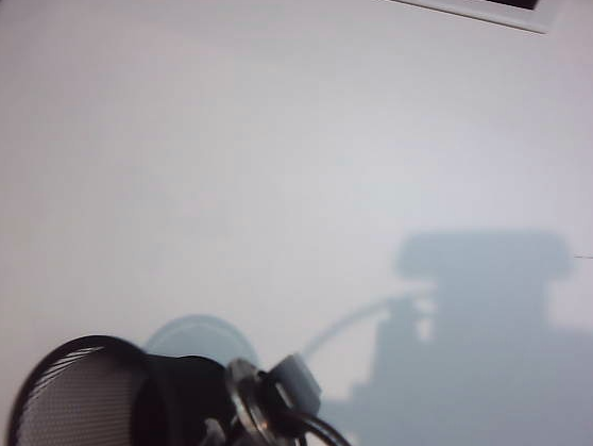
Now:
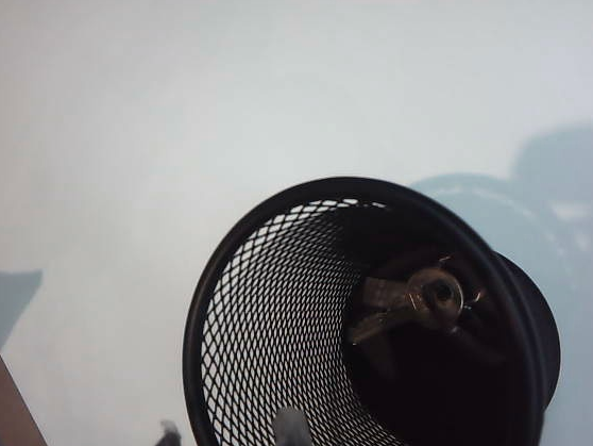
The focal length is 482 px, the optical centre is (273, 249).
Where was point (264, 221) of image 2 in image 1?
[52, 361]
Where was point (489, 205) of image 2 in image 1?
[210, 332]
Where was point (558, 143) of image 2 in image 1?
[241, 294]
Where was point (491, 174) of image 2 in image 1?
[211, 313]
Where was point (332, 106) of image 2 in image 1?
[118, 272]
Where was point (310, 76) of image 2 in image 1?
[104, 252]
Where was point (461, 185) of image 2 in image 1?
[196, 321]
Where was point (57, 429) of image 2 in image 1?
out of view
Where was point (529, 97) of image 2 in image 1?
[226, 268]
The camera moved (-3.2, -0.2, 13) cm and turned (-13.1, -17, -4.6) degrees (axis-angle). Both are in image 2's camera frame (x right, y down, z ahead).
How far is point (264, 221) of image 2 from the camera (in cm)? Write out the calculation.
In image 1: (52, 361)
Lens distortion: small
Without the rotation = (52, 361) rotated by (13.1, 17, 4.6) degrees = (209, 233)
Parallax in x = 209 − 264 = -55 px
Pixels from centre = 209 − 273 = -64 px
Depth = (focal length × move right − pixels from centre × move ahead) / parallax = (482 × (-3.2) − (-64) × 13) / (-55) = (-1542.4 − (-832)) / (-55) = -710.4 / (-55) = 12.9 cm
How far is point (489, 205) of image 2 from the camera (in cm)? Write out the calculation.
In image 1: (210, 332)
Lens distortion: small
Without the rotation = (210, 332) rotated by (13.1, 17, 4.6) degrees = (353, 221)
Parallax in x = 353 − 489 = -136 px
Pixels from centre = 353 − 273 = 80 px
Depth = (focal length × move right − pixels from centre × move ahead) / parallax = (482 × (-3.2) − 80 × 13) / (-136) = (-1542.4 − 1040) / (-136) = -2582.4 / (-136) = 19.0 cm
